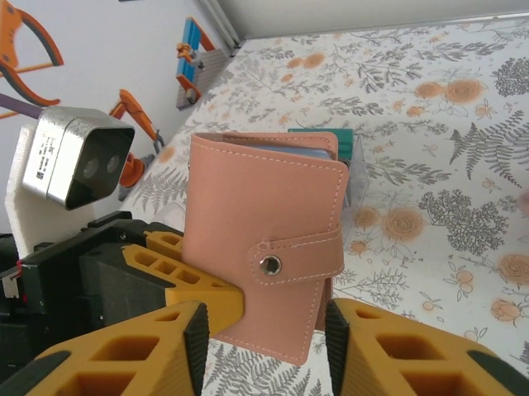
When the gripper slides sideways to push the teal block near [348, 153], which side of the gripper leads, left or right, from the camera's view?
=> right
Which direction, right or left, do you sweep the teal block near [348, 153] to get it farther from the gripper, as the camera sees it?
=> right
